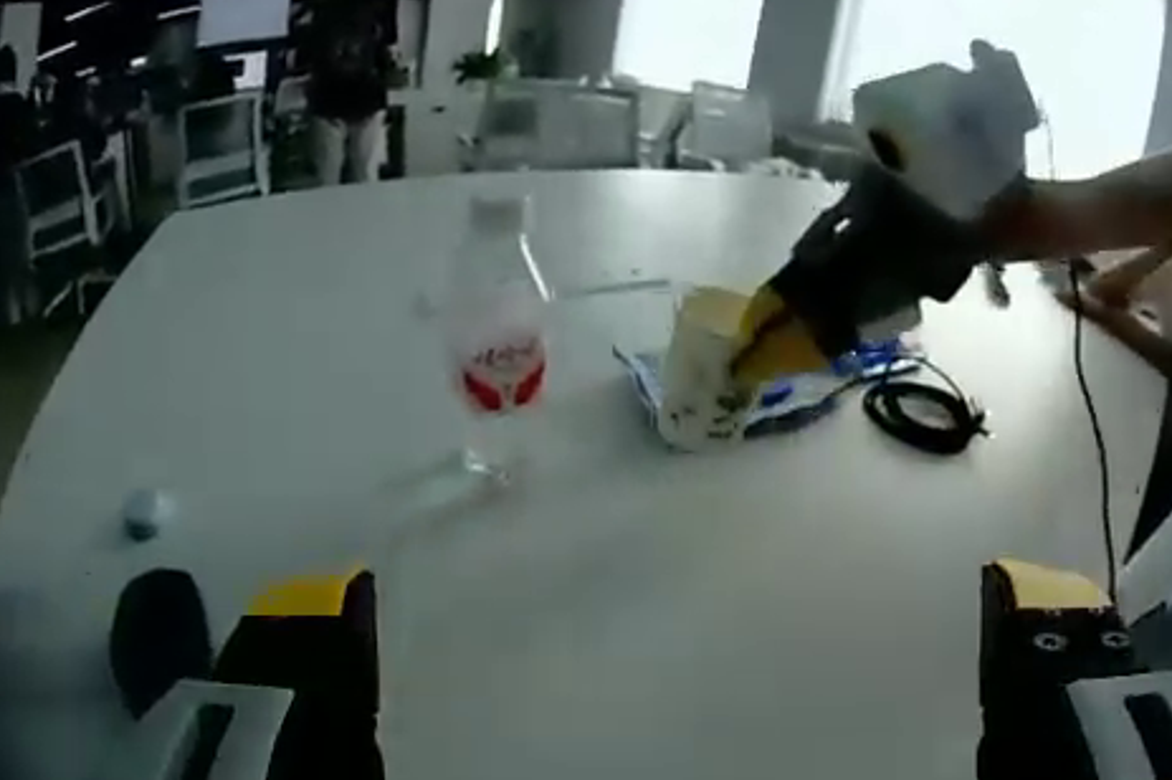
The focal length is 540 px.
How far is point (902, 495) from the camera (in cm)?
36.1
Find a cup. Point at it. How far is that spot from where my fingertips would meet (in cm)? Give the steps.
Where the fingertips would meet: at (651, 554), depth ≈ 12.4 cm
Cup: at (704, 408), depth ≈ 29.0 cm
Forward = object depth - fingertip depth = 29.0 - 12.4 = 16.6 cm
Right of the fingertips ≈ 2.6 cm
Down from the fingertips ≈ -1.7 cm
Total distance = √(forward² + right² + down²) = √(16.6² + 2.6² + (-1.7)²) = 16.9 cm
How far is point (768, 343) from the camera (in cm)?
25.9
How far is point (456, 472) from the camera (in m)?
0.320
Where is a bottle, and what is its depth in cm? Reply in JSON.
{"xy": [497, 295], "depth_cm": 25.6}
